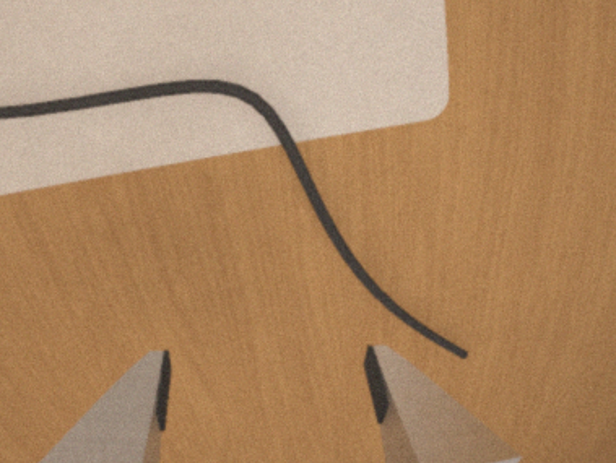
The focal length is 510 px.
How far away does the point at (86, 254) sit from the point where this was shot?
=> Approximately 27.8 cm
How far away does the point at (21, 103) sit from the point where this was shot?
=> Approximately 22.0 cm
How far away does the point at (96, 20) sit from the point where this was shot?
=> Approximately 20.3 cm
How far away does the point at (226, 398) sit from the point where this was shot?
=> Approximately 36.8 cm
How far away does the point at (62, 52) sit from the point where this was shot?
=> Approximately 20.9 cm
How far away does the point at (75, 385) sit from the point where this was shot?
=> Approximately 34.8 cm
